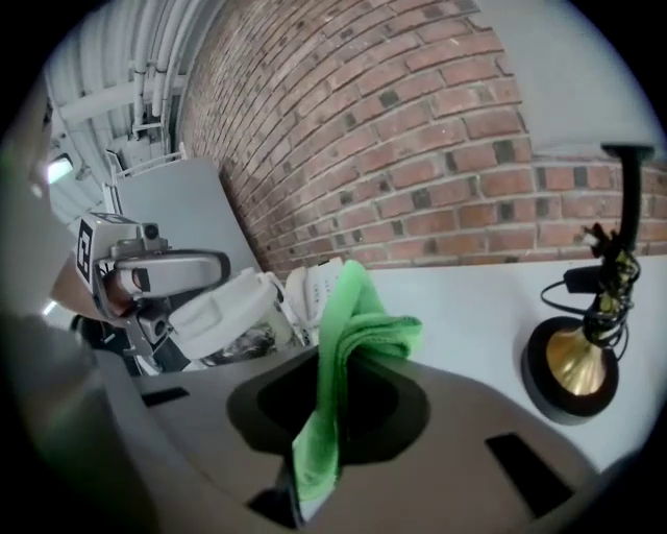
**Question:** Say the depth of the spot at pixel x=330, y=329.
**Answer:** 10 centimeters

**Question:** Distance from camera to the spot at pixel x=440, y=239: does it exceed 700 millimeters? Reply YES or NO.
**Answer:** NO

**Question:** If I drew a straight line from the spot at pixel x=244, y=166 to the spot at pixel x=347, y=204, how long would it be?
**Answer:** 55 centimeters

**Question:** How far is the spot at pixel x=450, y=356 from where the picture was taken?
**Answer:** 17 centimeters

